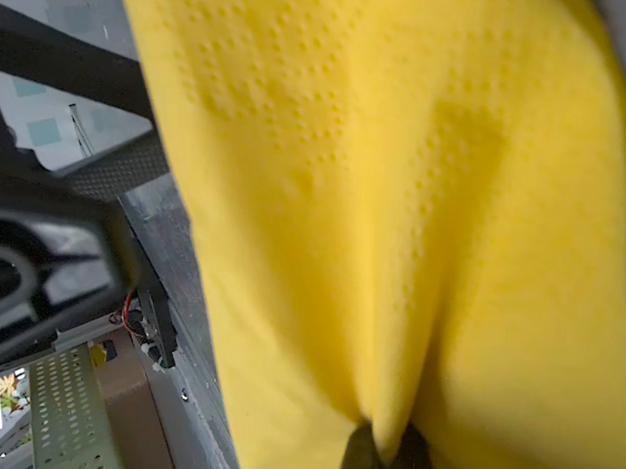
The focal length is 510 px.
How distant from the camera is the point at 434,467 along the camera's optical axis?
8.2 cm

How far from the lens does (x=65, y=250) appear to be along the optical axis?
0.285 feet

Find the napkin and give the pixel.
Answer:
(384, 94)

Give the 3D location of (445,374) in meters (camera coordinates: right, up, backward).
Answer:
(0.019, -0.018, -0.071)

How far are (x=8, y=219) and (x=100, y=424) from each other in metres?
0.71

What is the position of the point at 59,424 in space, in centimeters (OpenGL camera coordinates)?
(-30.9, -21.8, -72.7)

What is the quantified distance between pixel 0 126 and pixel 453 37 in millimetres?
138

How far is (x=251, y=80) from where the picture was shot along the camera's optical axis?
6.6 cm

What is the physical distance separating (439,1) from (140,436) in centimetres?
80.5

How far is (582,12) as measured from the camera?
39 mm

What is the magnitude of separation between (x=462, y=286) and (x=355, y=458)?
0.128 ft

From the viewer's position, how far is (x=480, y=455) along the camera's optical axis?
0.07 meters

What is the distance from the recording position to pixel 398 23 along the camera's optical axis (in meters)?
0.05

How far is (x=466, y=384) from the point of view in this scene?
0.225 ft

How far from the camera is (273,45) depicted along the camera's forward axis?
0.201 feet
